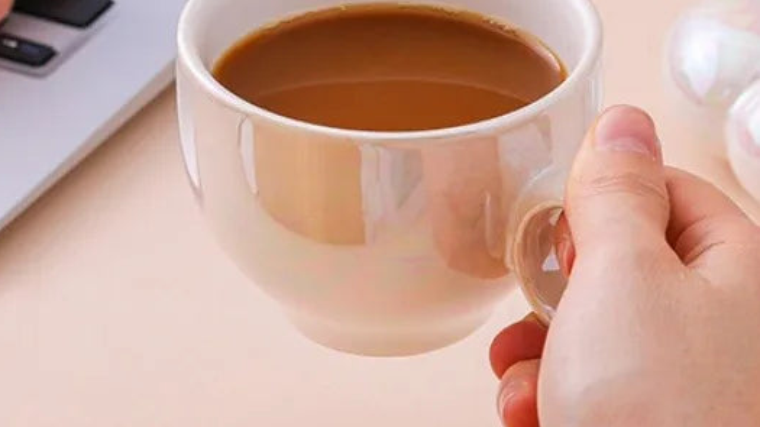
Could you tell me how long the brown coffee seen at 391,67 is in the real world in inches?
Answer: 2.9 in
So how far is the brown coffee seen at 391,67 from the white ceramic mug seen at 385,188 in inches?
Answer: 2.0 in
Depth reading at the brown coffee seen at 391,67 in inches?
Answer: 26.5 in
